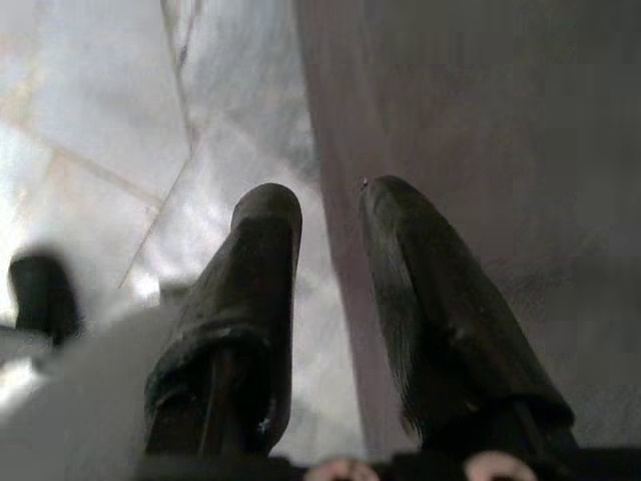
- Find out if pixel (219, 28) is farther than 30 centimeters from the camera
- yes
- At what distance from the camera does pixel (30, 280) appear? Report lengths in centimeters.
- It's 57 centimeters away.
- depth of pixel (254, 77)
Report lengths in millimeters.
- I'd estimate 574 millimeters.
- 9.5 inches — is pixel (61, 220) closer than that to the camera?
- no
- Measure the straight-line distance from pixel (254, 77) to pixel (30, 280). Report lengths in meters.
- Close to 0.43 meters.
